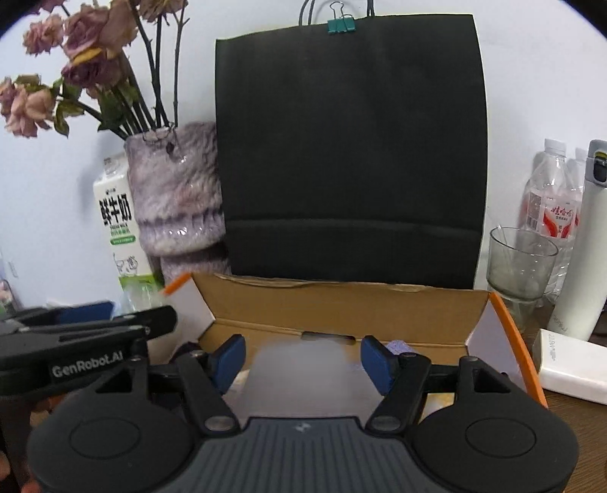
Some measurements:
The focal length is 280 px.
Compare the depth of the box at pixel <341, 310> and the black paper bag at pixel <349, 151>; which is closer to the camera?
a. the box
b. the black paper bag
b. the black paper bag
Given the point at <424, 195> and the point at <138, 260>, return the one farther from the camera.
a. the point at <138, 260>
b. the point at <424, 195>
a. the point at <138, 260>
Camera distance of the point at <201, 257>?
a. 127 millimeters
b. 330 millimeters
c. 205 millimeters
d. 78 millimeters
b. 330 millimeters
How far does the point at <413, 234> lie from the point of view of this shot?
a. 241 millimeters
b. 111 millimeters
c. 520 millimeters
a. 241 millimeters
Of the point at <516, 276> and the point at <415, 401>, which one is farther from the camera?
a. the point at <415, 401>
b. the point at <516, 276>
b. the point at <516, 276>
